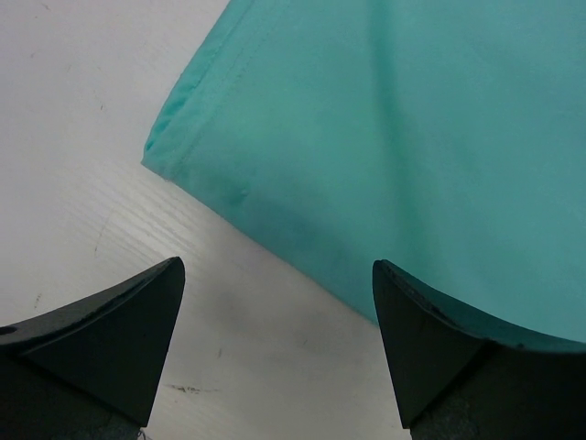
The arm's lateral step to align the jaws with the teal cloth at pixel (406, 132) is 6.4 cm to the right.
